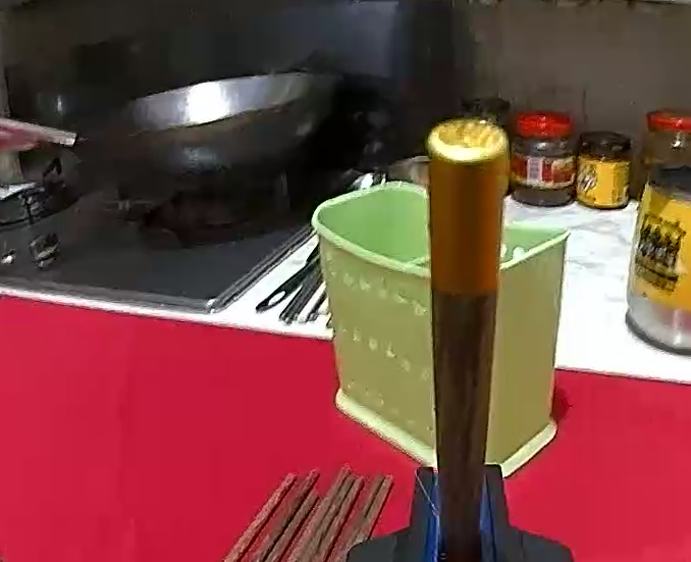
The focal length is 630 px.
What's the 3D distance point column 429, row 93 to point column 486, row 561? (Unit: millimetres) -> It comes to 794 millimetres.
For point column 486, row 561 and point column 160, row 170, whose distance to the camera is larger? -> That's point column 160, row 170.
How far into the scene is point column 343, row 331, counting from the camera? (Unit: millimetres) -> 387 millimetres.
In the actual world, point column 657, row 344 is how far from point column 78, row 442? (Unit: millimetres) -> Straight line: 447 millimetres.
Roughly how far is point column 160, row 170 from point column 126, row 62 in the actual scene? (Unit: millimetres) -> roughly 456 millimetres
